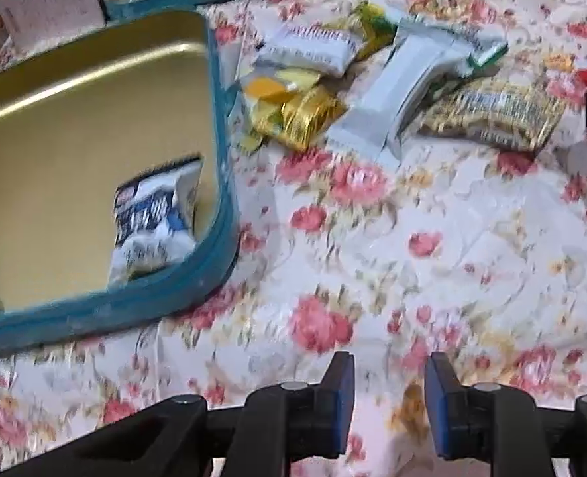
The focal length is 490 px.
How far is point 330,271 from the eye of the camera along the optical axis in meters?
0.213

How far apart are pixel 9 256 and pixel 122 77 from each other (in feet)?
0.468

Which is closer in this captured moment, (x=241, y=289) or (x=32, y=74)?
(x=241, y=289)

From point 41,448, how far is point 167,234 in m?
0.133

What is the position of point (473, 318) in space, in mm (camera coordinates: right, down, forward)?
(72, 33, 189)

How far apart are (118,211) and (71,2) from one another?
9.89 inches

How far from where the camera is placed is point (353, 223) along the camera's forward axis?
0.745 ft

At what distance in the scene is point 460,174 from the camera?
0.232 m

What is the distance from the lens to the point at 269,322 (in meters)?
0.204

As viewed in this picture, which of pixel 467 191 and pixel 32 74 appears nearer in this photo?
pixel 467 191

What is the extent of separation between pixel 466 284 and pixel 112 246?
17.2 centimetres

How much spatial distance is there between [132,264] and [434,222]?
5.46 inches

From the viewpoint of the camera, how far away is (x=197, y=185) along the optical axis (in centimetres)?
24.0

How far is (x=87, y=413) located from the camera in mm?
210

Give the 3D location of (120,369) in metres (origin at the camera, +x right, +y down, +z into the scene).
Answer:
(-0.080, 0.057, 0.208)

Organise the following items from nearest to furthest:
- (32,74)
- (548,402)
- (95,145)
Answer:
(548,402) < (95,145) < (32,74)

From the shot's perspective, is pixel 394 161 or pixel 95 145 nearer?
pixel 394 161

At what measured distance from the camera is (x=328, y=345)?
19.7 centimetres

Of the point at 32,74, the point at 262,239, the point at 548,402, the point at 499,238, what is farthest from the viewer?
the point at 32,74

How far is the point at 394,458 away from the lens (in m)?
0.180

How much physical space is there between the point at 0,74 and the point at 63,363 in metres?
0.231

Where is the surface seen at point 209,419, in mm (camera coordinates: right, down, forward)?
(-18, 36, 94)

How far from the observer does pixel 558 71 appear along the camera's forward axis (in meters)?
0.262
